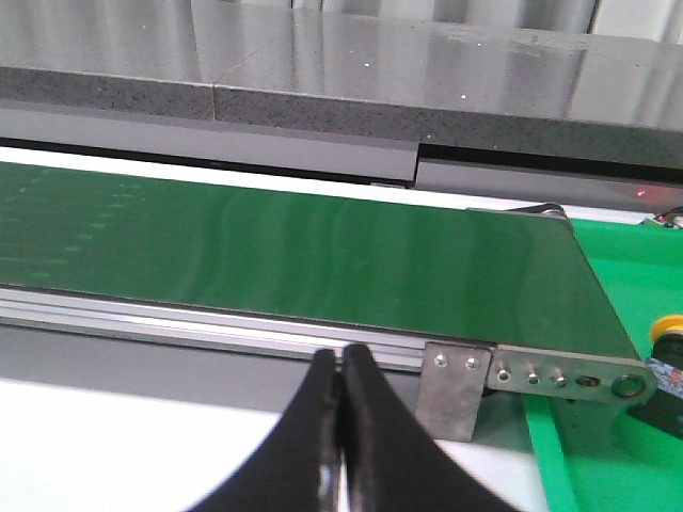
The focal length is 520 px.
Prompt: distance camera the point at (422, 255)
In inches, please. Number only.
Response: 13.4

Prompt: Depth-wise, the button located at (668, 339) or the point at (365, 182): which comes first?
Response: button located at (668, 339)

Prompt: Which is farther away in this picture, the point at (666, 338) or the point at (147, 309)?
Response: point at (666, 338)

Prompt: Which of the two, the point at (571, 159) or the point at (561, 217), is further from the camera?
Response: point at (571, 159)

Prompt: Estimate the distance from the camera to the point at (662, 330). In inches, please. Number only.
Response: 14.3

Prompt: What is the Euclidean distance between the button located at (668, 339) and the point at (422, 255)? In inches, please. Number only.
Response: 6.7

